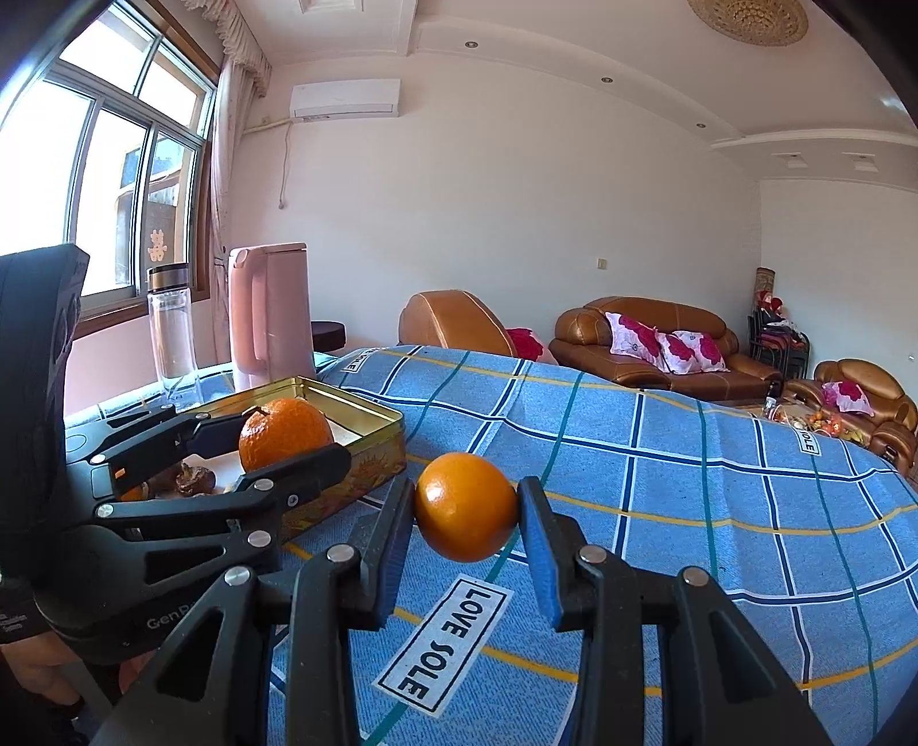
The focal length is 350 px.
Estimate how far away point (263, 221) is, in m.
2.030
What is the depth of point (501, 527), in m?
0.104
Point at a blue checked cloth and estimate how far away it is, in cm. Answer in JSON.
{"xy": [667, 480], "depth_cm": 28.3}
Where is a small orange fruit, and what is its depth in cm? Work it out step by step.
Location: (466, 511)
Edges: (427, 543), (500, 471)
Apparent size = √((500 − 427)² + (543 − 471)²) = 103 px
Real size ≈ 3.3 cm
Depth = focal length × real size / apparent size = 350 × 3.3 / 103 = 11.2 cm
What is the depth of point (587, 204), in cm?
245.1
